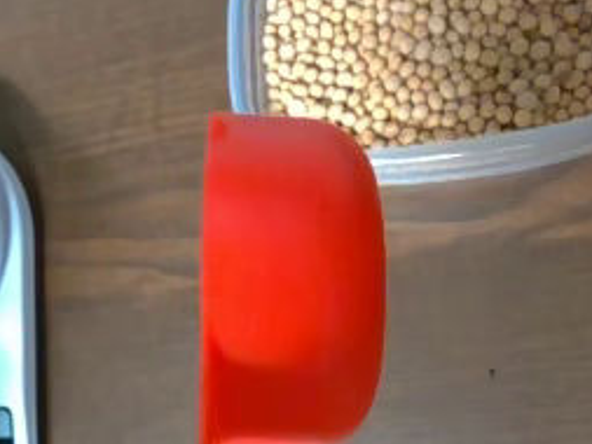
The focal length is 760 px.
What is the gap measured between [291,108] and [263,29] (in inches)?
1.42

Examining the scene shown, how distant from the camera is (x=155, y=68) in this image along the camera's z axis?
0.405m

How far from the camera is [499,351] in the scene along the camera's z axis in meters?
0.329

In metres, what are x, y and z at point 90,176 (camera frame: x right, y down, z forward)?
(-0.111, -0.024, 0.400)

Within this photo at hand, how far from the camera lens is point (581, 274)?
328 millimetres

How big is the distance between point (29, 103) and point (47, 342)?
13.7cm

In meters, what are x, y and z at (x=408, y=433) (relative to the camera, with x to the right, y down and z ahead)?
(0.047, 0.092, 0.330)

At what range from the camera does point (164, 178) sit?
1.274 ft

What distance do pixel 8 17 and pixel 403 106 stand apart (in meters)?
0.261

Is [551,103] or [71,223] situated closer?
[551,103]

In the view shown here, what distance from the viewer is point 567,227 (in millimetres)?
334

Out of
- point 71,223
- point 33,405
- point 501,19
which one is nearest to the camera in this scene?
point 501,19

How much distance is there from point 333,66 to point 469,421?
0.518 feet

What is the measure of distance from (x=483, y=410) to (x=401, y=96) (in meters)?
0.134

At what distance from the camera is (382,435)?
0.332 meters

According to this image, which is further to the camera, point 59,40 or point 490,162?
point 59,40

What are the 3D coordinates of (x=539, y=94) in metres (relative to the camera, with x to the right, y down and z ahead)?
(0.087, -0.046, 0.294)

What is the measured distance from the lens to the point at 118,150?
399 millimetres

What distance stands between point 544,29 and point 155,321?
0.697ft

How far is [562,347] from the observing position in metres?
0.323

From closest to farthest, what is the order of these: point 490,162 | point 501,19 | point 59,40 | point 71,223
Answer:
1. point 490,162
2. point 501,19
3. point 71,223
4. point 59,40

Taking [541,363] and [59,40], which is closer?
[541,363]

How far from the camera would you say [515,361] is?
327mm
